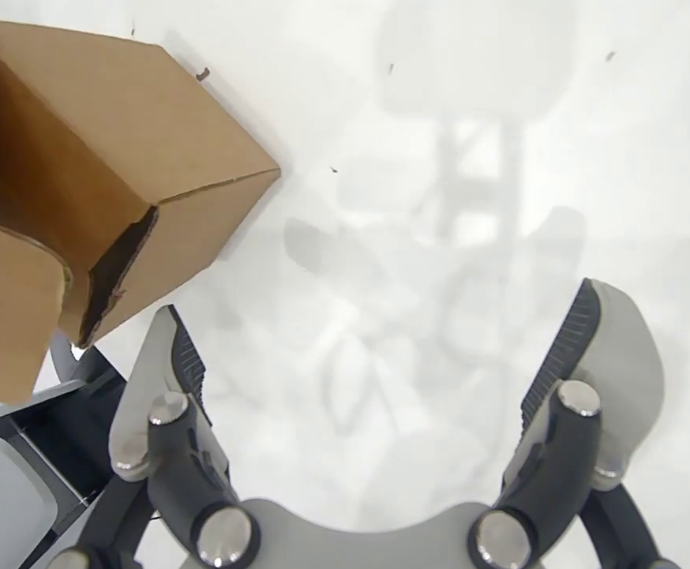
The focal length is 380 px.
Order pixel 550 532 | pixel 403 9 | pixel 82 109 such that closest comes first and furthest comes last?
pixel 550 532
pixel 82 109
pixel 403 9

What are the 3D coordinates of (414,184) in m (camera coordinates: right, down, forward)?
(0.031, -0.041, 0.153)

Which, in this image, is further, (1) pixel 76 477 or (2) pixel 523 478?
(1) pixel 76 477

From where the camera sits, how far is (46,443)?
2.419ft

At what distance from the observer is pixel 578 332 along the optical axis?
8.7 cm

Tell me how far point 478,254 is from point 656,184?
0.212 feet

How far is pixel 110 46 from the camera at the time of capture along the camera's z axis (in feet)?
0.43

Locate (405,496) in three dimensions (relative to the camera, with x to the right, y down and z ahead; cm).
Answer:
(3.8, 12.5, 22.0)

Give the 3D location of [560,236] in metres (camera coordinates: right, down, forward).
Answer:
(0.085, -0.019, 0.141)

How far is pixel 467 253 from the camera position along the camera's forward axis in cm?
15.6

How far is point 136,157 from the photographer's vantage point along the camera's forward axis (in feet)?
0.35

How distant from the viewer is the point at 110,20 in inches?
6.85

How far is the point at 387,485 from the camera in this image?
0.22 metres

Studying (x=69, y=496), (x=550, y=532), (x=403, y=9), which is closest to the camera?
(x=550, y=532)

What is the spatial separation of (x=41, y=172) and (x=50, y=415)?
878mm

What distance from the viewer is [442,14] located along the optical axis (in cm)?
12.9

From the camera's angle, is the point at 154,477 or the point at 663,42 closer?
the point at 154,477

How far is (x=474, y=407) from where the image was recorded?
182 mm

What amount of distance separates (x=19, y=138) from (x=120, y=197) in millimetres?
34

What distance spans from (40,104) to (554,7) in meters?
0.16

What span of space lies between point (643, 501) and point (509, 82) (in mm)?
201

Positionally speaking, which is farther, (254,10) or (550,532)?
(254,10)

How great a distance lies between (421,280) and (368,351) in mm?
48
